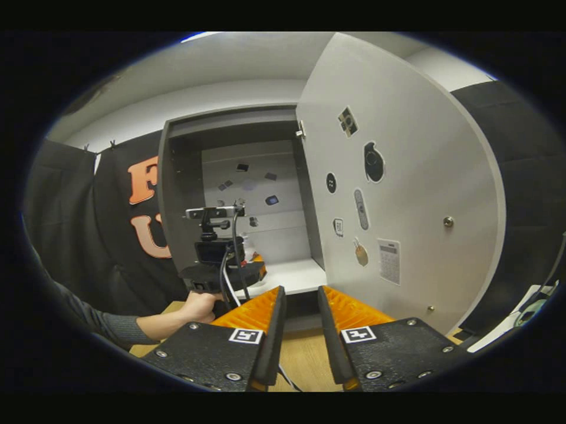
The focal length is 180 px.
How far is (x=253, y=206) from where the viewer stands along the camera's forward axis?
74.8cm

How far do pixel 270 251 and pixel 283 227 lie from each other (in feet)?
0.439

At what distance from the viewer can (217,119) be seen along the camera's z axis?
416mm

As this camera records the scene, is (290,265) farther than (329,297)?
Yes

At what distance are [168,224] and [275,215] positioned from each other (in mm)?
462

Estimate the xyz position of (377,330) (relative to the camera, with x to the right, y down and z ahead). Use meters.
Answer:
(0.045, 0.065, 0.058)

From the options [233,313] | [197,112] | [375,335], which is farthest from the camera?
[197,112]

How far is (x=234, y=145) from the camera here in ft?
2.305

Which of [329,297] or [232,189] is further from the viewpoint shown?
[232,189]

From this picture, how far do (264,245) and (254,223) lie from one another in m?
0.120

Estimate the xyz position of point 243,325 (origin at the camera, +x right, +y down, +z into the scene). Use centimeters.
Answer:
(-2.5, 7.4, 8.1)

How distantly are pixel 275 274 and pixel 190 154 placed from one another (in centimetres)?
59.6

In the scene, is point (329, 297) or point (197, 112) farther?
point (197, 112)

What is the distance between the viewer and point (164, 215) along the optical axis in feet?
1.194

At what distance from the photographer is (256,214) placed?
2.471 feet

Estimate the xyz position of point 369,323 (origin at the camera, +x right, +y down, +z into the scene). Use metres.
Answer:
(0.049, 0.072, 0.074)

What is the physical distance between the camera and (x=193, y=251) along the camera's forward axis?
496 mm

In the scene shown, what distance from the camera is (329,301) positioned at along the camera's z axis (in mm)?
111

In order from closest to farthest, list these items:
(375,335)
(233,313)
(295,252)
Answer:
(375,335)
(233,313)
(295,252)

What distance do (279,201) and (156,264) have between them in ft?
2.765

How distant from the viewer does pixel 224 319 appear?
87 mm

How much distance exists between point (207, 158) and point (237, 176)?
0.172 meters

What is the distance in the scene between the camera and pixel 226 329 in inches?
2.70
